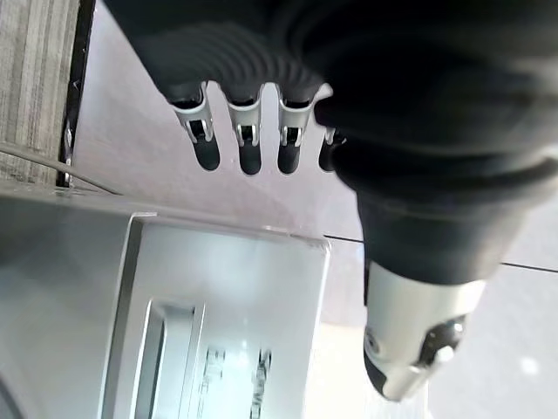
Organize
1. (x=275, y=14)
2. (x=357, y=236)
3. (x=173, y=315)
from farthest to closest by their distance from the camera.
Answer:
(x=357, y=236), (x=173, y=315), (x=275, y=14)

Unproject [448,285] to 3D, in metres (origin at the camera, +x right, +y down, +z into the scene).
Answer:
(0.037, 0.014, 0.061)

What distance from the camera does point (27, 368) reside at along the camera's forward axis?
214 millimetres

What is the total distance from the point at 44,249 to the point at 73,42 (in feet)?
2.606

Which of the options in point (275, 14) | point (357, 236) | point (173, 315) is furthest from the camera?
point (357, 236)

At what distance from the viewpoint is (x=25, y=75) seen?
2.071 ft

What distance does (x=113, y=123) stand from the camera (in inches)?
28.52

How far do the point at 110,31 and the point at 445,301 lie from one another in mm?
971

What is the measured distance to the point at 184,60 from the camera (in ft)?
0.239

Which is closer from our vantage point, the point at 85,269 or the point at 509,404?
the point at 85,269

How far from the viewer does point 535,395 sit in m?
0.706

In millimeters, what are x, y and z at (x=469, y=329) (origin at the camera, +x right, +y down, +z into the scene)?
(474, 270, 706)

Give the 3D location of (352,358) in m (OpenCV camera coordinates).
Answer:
(0.082, 0.162, 0.333)

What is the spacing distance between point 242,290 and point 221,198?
0.554m

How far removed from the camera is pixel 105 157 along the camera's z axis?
2.392 feet

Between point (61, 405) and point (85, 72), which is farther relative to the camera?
point (85, 72)

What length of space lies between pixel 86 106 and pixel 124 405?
2.641 feet

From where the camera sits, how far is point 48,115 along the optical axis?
26.99 inches

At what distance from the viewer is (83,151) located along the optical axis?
0.732m

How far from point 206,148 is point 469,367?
864 mm

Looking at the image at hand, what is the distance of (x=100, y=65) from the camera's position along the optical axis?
719 mm

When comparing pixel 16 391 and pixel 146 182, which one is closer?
pixel 16 391

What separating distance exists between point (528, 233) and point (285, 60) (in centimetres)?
88.4
